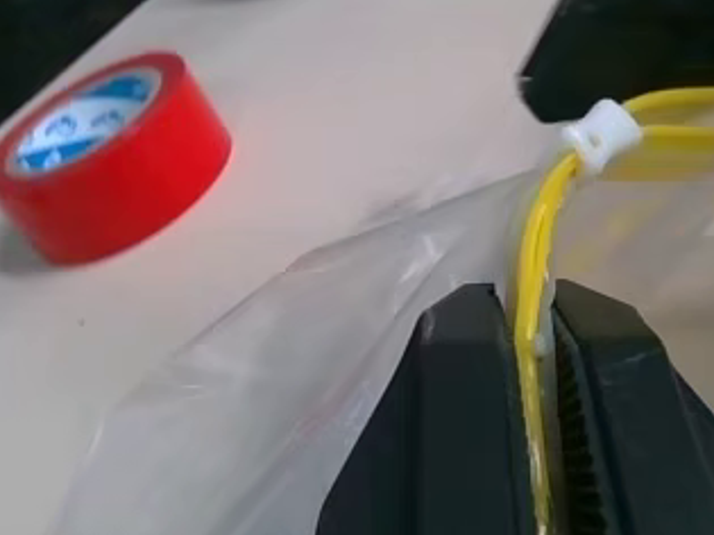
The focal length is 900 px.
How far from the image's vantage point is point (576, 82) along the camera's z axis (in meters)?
0.115

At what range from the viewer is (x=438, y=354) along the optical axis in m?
0.077

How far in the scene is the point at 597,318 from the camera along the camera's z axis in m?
0.082

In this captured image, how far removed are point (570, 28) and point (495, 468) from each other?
0.066 metres

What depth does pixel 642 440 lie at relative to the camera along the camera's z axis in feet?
0.217

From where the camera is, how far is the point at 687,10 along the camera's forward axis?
108 millimetres

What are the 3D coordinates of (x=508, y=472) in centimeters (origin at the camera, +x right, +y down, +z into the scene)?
(1.1, 1.5, 6.5)

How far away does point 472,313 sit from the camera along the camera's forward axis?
0.084 metres

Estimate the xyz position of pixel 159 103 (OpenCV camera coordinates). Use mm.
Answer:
(-84, -71, 392)

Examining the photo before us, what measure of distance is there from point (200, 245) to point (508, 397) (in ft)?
1.026

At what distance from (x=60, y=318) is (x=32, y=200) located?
52 millimetres

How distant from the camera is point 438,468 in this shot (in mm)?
66

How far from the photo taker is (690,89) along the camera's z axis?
0.115 metres

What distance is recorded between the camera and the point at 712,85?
4.54 inches

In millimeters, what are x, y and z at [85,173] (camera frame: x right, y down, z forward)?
(-112, -39, 383)
